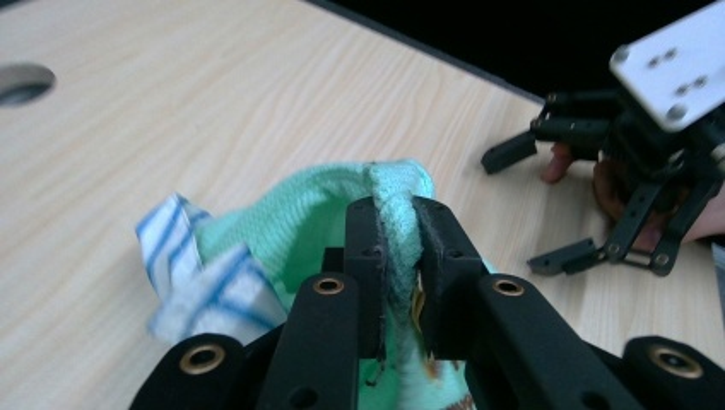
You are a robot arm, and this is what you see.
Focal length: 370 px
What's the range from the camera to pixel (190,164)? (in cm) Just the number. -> 25.1
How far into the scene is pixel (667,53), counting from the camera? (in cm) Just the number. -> 17.9
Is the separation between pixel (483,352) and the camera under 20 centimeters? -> yes
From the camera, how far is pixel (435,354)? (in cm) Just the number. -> 8.1
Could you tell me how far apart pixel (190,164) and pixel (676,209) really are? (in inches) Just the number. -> 11.9
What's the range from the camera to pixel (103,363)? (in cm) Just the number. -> 17.6
